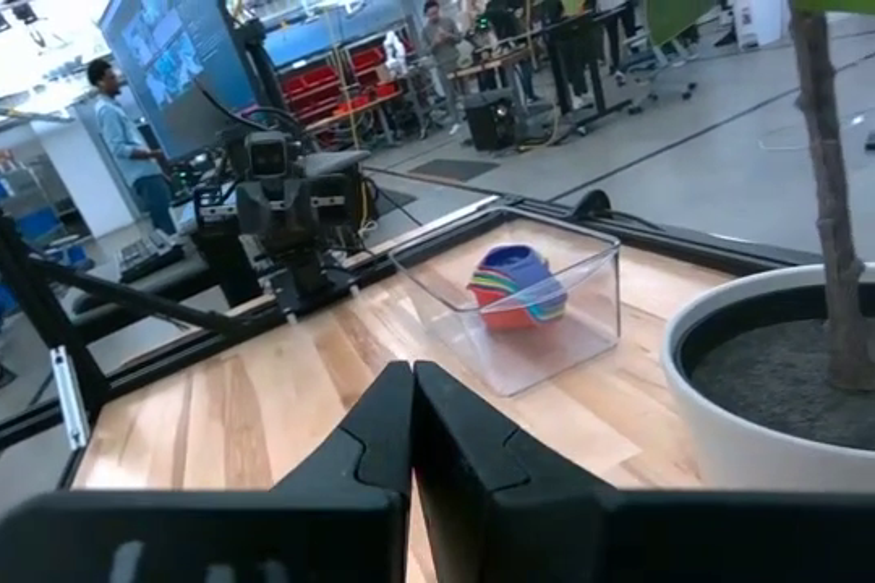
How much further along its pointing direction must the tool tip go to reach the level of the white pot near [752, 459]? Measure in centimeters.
Something like 6.8 cm.

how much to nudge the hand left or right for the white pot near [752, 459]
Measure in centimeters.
Just about 13.6 cm to the right.

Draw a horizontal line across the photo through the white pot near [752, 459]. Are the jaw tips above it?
Yes.

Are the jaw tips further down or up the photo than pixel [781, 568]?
The jaw tips are further up in the photo.

